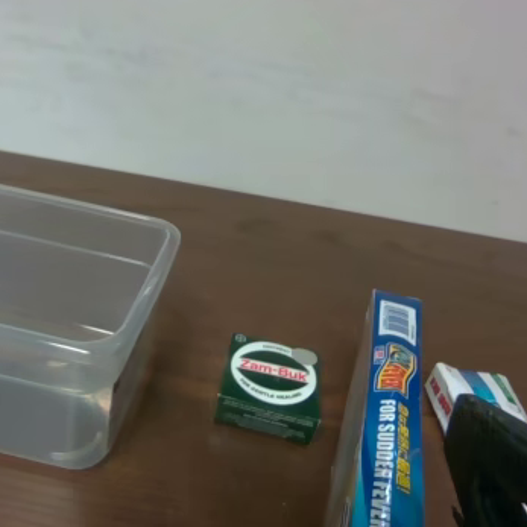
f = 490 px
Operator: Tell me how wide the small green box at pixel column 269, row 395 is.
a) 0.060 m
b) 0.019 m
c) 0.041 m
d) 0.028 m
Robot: a
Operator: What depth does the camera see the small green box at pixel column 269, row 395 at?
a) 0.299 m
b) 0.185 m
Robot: a
